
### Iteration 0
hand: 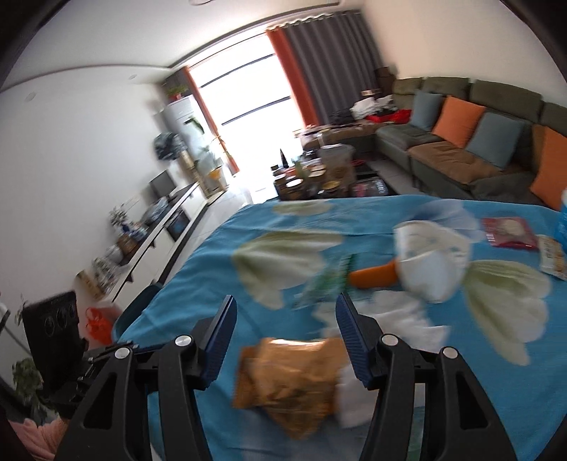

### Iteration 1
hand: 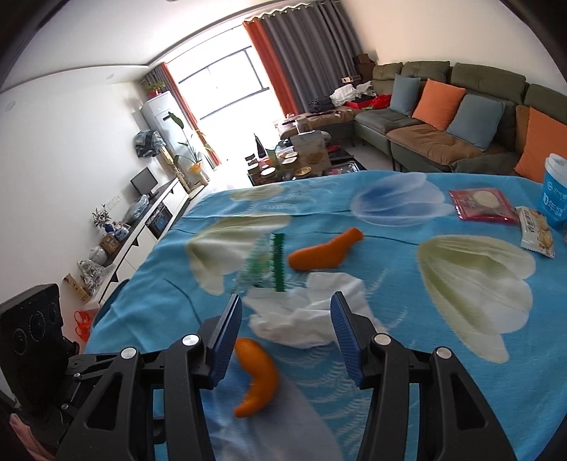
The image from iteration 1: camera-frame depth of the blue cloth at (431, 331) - 0.12 m
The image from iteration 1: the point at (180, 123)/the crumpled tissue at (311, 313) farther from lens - The point at (180, 123)
